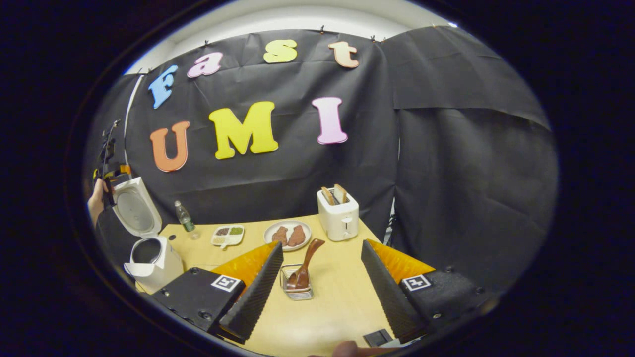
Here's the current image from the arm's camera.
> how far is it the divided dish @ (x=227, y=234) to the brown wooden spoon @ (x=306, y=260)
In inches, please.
~18.4 in.
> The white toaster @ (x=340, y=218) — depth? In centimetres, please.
~53.5 cm.
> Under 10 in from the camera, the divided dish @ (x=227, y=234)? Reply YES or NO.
NO.
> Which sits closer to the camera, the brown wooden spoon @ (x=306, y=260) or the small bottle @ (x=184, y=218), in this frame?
The brown wooden spoon.
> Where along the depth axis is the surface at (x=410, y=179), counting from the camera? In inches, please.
~32.9 in.
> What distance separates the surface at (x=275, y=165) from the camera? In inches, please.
~32.7 in.
